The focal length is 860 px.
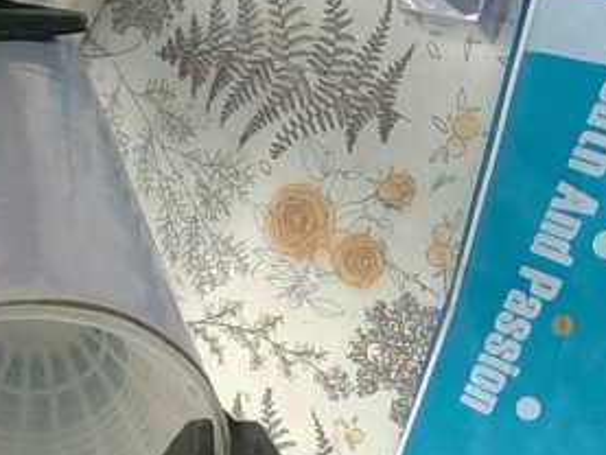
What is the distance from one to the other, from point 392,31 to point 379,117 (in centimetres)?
4.2

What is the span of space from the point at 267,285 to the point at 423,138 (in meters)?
0.113

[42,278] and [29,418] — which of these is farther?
[29,418]

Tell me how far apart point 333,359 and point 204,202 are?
11.8cm

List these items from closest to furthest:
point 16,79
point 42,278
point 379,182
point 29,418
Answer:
point 42,278
point 29,418
point 16,79
point 379,182

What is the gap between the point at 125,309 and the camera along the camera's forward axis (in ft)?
0.464

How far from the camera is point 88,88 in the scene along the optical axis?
0.905 ft

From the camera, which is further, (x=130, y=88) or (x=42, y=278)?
(x=130, y=88)

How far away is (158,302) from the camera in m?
0.153

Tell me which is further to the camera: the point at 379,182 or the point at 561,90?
the point at 379,182

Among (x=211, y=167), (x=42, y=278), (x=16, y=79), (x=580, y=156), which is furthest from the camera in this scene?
(x=211, y=167)

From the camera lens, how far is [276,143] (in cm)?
46.9

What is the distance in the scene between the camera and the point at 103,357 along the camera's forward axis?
0.179m

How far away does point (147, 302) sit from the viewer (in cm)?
14.9

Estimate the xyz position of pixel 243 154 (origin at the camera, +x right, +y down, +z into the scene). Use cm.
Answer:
(-3.3, -3.9, 47.8)

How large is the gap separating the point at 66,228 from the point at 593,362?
0.272m

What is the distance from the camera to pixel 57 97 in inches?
9.77

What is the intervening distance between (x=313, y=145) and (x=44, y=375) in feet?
0.969

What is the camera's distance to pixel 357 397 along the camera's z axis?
0.439 m

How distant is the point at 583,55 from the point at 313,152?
0.139m

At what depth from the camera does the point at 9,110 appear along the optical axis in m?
0.229

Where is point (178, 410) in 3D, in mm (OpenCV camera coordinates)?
(-24, 34, 158)

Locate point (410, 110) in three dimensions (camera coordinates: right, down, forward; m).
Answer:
(0.051, -0.056, 0.434)
